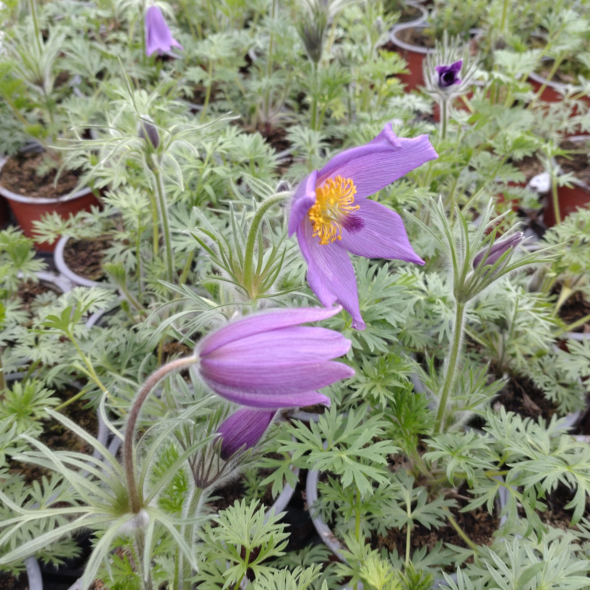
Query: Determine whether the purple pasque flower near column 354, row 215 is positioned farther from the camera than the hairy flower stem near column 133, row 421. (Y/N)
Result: Y
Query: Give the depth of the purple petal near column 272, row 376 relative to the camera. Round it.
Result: approximately 21 cm
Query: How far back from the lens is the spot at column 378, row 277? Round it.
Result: approximately 29 cm
